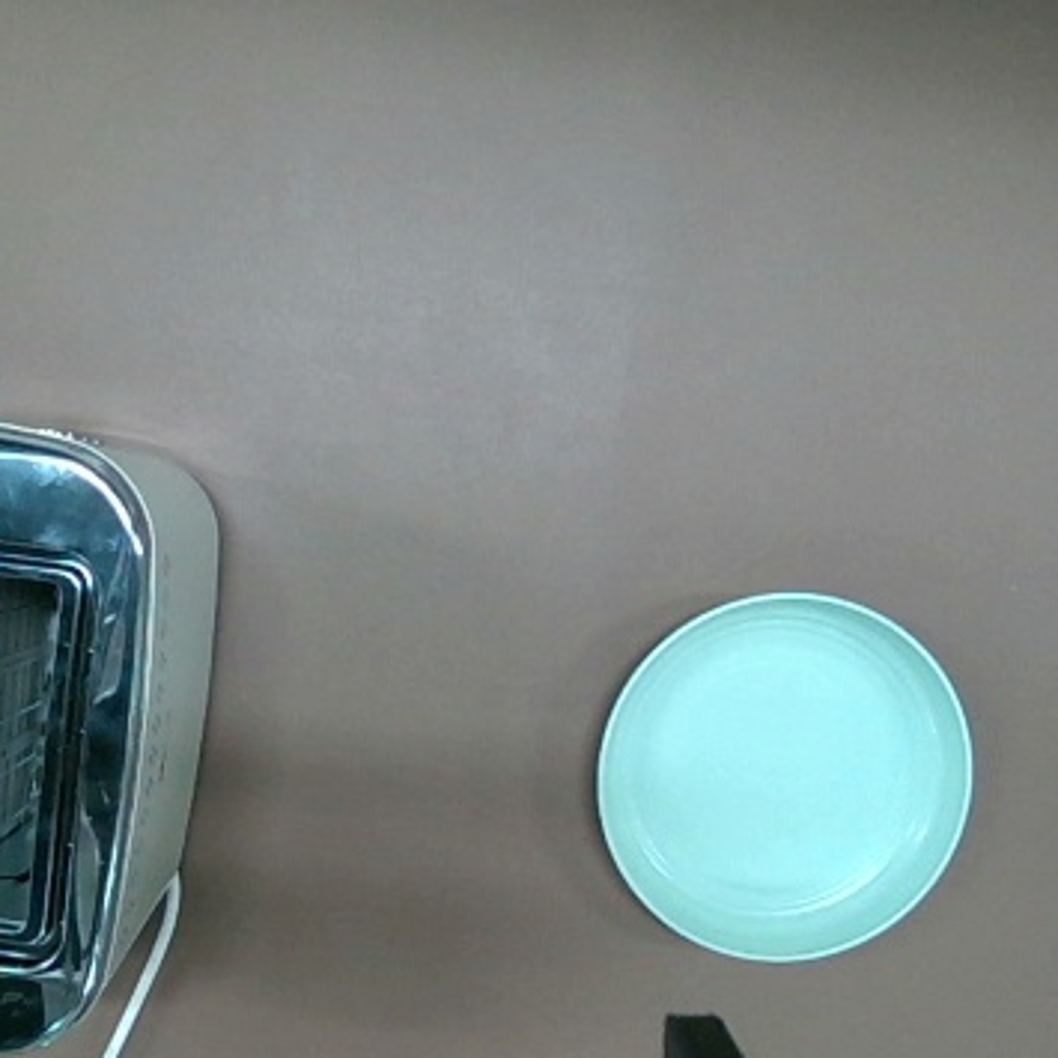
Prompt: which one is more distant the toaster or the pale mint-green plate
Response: the pale mint-green plate

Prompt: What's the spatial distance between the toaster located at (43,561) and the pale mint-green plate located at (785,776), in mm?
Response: 406 mm

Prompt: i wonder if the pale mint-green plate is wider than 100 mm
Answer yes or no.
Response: yes

